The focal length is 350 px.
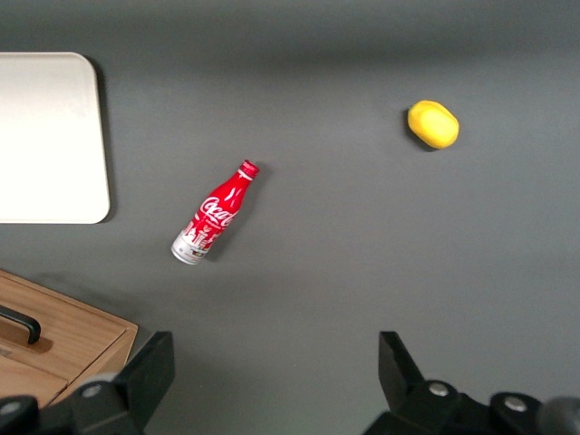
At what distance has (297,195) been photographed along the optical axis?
0.581 metres

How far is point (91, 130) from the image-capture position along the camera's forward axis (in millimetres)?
570

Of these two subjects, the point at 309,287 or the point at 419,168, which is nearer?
the point at 419,168

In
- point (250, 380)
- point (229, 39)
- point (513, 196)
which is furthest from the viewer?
point (250, 380)

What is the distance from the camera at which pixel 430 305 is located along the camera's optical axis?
615mm

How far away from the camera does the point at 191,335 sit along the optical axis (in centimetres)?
63.9

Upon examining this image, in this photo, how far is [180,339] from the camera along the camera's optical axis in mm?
641

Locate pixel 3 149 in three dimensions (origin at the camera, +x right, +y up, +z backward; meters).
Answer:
(-0.488, 0.114, -0.580)

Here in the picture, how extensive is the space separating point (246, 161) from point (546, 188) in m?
0.491

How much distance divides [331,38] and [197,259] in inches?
16.17

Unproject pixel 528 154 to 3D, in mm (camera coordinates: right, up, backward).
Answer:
(379, 103, -559)

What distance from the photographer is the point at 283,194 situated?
58.2 cm

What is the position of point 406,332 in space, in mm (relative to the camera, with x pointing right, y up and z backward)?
(202, -206, -626)

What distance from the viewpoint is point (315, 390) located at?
25.77 inches

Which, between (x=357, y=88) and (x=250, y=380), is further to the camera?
(x=250, y=380)

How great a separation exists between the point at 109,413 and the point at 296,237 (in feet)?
1.679

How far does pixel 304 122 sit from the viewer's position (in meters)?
0.558

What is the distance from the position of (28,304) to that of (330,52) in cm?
64.4

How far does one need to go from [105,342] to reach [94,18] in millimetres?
516

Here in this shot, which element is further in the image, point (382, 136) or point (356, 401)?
point (356, 401)

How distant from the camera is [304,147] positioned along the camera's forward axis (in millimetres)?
566

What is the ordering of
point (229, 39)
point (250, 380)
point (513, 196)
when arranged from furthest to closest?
point (250, 380) > point (513, 196) > point (229, 39)

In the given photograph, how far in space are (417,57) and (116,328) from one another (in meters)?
0.677
